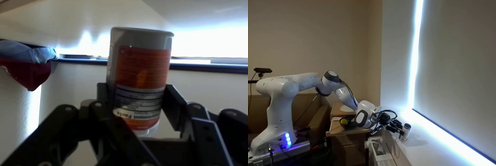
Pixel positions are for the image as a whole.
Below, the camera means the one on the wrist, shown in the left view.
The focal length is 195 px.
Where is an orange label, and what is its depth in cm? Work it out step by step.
Pixel: (141, 68)
Edges: (137, 129), (144, 48)
Size in the image = √((144 - 137)² + (129 - 48)²) = 81 px
Real size ≈ 6.2 cm
Depth = focal length · real size / size in the image = 195 · 6.2 / 81 = 14.9 cm
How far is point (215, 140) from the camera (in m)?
0.088
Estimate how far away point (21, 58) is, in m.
0.653
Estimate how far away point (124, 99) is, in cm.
14.8
